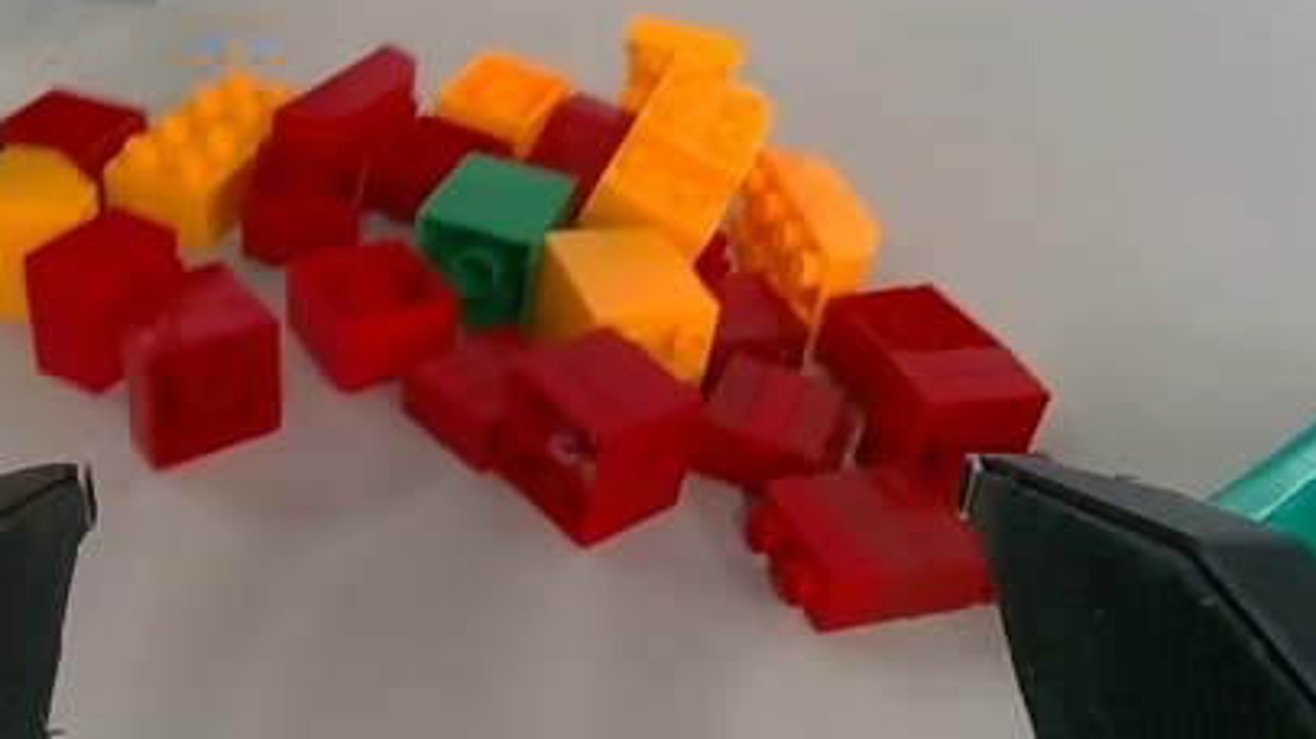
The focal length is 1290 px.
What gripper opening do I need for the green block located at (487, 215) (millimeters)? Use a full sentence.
The breadth of the green block located at (487, 215) is about 29 mm.
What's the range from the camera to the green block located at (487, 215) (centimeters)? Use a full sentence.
The green block located at (487, 215) lies at roughly 31.4 cm from the camera.
